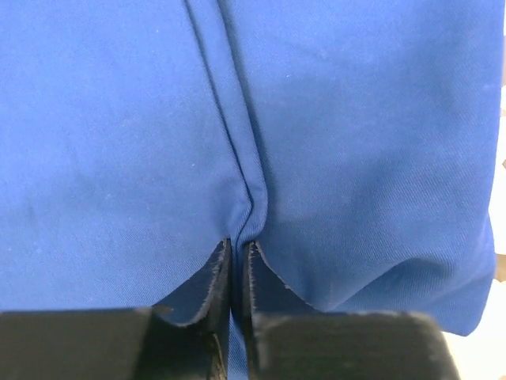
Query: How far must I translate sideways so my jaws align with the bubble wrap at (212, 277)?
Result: Not in view
Query: Does this frame include the blue cloth wrap? Reply YES or NO.
Result: YES
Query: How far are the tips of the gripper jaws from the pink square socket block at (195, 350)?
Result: Can't see any pink square socket block
